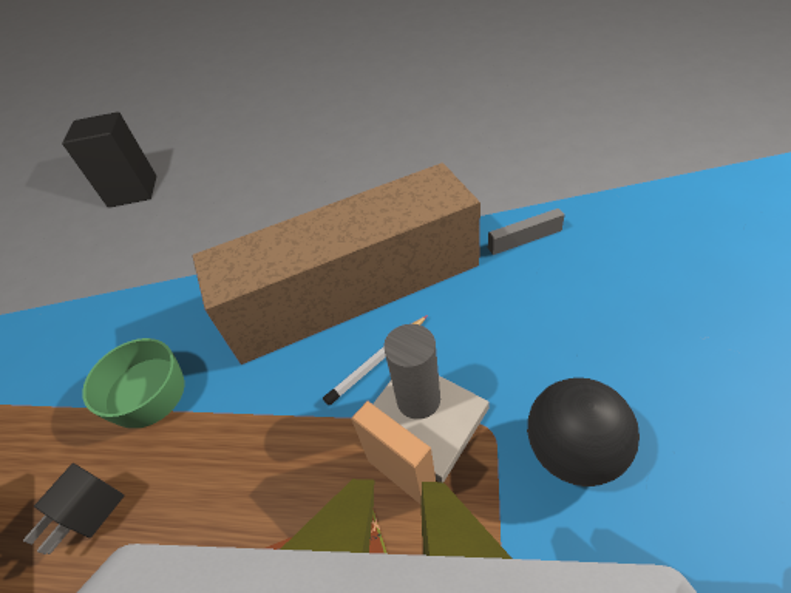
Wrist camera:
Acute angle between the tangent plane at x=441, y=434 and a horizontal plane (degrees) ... 0
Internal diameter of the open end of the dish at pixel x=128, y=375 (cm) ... 6.0
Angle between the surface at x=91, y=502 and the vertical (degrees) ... 0
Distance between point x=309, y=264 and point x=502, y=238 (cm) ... 16.6
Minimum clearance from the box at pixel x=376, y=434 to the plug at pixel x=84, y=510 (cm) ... 15.9
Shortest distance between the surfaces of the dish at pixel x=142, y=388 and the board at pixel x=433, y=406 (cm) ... 13.6
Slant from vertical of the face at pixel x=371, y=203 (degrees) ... 90
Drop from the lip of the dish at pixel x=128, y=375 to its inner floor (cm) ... 2.1
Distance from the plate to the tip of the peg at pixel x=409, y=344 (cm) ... 6.4
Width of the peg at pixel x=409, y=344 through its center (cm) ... 3.0
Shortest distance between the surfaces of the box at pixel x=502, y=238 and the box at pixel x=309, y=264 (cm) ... 1.6
